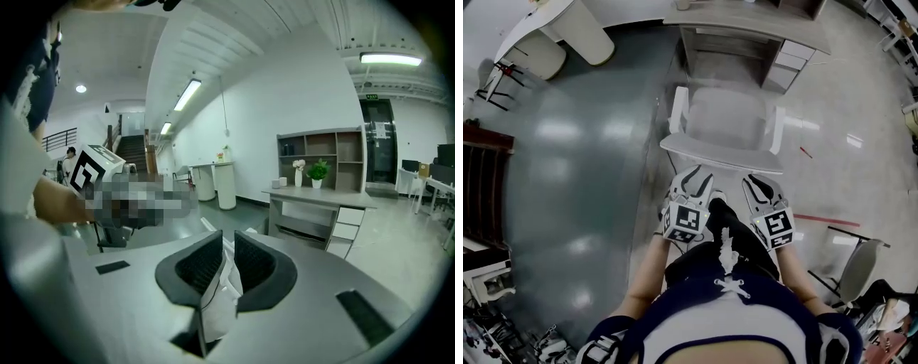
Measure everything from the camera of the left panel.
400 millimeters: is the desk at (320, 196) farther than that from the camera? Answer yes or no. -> Yes.
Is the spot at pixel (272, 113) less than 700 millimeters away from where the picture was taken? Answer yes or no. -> No.
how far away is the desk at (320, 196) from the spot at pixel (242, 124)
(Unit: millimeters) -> 1463
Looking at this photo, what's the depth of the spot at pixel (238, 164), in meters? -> 1.846
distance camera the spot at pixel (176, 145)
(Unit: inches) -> 165.0
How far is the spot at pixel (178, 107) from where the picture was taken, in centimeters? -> 218.7
